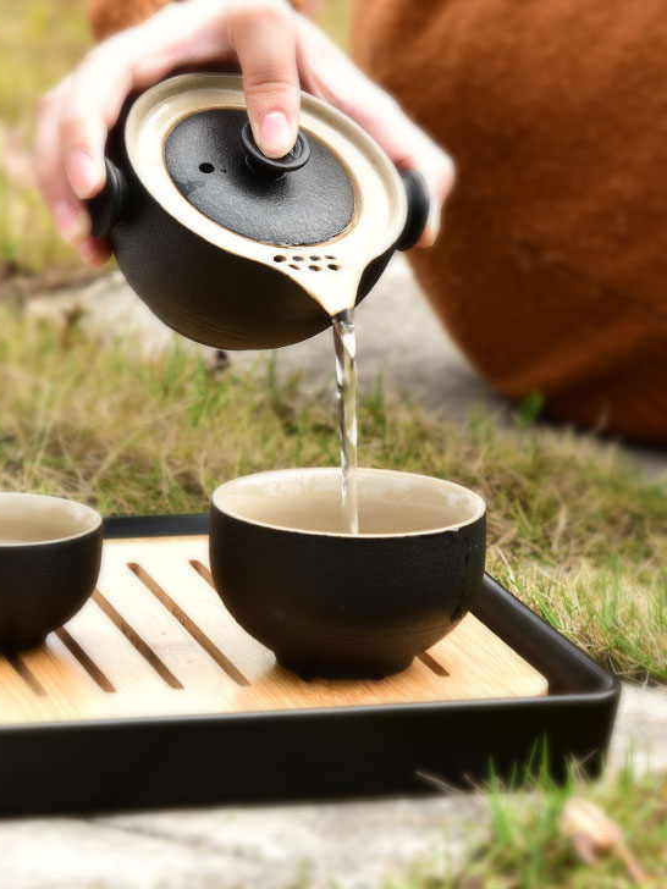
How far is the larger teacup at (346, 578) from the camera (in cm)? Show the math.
Edges: (210, 569), (484, 569)
Real size ≈ 9.6 cm
Size in pixels = 484 - 210 = 274 px
Focal length ≈ 5300 px
Distance = focal length · real size / size in pixels = 5300 · 9.6 / 274 = 185.7 cm
